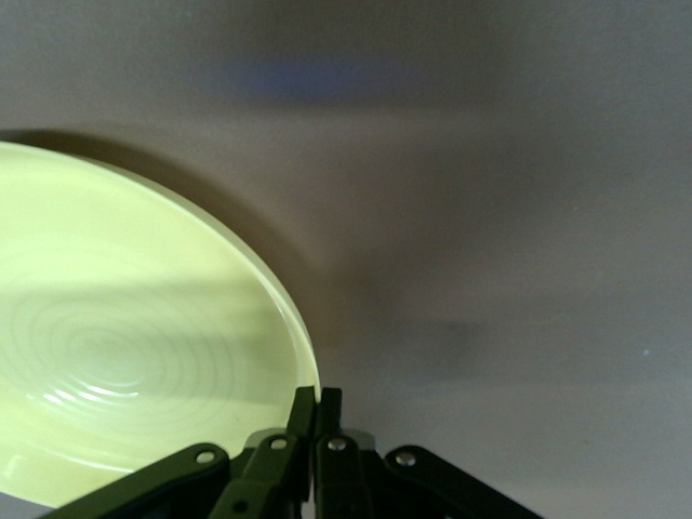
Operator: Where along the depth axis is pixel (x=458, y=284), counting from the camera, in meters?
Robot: 0.144 meters
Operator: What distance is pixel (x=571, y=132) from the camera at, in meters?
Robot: 0.115 meters
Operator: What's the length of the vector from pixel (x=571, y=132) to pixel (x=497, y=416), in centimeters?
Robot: 12.0 centimeters
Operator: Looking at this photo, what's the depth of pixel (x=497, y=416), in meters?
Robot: 0.178 meters
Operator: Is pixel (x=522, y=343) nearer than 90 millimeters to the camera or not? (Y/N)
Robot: N
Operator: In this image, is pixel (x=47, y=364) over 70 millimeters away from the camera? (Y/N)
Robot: Y
